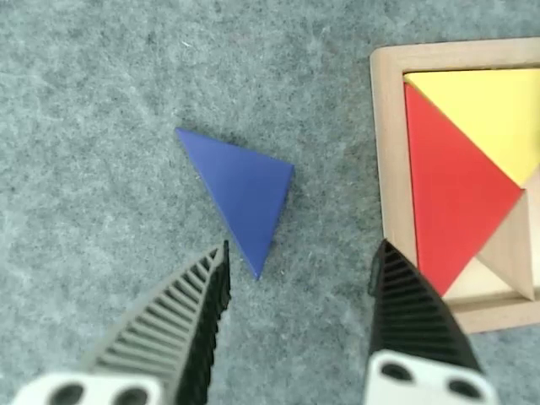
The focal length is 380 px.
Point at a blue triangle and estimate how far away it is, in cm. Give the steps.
Position in the image: (240, 190)
Edge pixels: (216, 204), (289, 164)
Size in pixels = sqrt((289 - 216)^2 + (204 - 164)^2) = 83 px
Physical size ≈ 3.2 cm
Distance = focal length * physical size / size in pixels = 380 * 3.2 / 83 = 14.7 cm
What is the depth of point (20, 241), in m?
0.147
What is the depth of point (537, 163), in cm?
16.2
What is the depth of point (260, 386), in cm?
15.9
